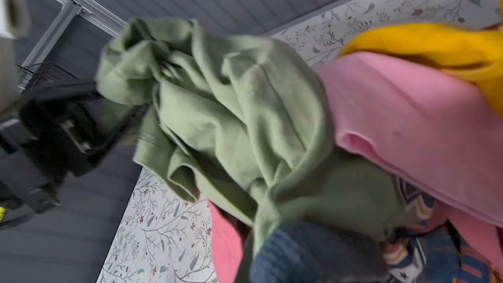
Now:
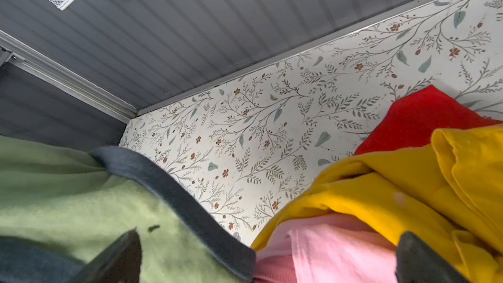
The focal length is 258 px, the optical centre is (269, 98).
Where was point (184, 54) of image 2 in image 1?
[229, 7]
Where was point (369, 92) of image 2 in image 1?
hidden
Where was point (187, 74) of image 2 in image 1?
[232, 29]
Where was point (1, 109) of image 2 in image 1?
[75, 57]
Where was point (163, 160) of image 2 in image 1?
hidden
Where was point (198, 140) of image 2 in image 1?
hidden
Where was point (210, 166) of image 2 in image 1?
hidden
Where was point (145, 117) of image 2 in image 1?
hidden
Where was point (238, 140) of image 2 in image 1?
hidden
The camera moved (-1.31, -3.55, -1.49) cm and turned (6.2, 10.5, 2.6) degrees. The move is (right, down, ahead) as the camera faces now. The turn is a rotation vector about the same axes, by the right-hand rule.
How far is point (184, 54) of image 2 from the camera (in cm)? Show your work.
Match in image 1: (229, 7)
Lens distortion: small, but non-square pixels can throw off triangulation
Estimated depth: about 68.5 cm
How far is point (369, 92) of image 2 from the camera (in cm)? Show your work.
Match in image 1: hidden, so can't triangulate
Estimated depth: about 43.7 cm
